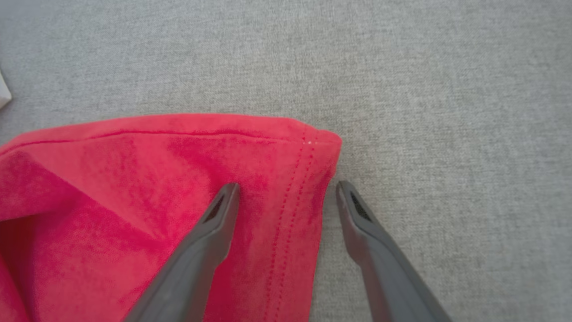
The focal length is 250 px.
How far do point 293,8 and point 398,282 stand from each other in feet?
0.462

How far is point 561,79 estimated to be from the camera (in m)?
0.101

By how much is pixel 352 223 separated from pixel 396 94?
0.065m

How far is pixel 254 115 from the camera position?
122mm

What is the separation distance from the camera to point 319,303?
0.094m

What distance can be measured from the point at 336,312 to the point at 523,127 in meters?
0.111

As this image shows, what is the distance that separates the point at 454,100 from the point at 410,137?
2.6 centimetres

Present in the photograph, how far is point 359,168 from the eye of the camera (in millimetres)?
105

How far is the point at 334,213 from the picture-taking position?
0.337 feet

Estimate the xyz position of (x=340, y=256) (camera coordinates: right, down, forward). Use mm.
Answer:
(23, 40, 97)

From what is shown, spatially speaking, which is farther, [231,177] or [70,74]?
[70,74]

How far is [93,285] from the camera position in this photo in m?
0.110

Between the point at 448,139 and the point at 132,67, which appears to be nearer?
the point at 448,139

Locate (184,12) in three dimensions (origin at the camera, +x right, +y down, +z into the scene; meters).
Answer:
(-0.061, -0.089, 0.155)

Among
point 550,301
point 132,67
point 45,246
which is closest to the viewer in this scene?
point 550,301

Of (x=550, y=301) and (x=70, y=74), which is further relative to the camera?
(x=70, y=74)

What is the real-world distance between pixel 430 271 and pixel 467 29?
0.114 m

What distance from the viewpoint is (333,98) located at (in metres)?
0.117

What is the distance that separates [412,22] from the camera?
122mm

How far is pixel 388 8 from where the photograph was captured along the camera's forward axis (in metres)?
0.127

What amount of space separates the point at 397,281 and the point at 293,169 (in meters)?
0.058

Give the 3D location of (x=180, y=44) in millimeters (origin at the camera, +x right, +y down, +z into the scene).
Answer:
(-60, -66, 146)

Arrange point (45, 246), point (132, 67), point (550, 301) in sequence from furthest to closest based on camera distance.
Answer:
point (132, 67) > point (45, 246) > point (550, 301)
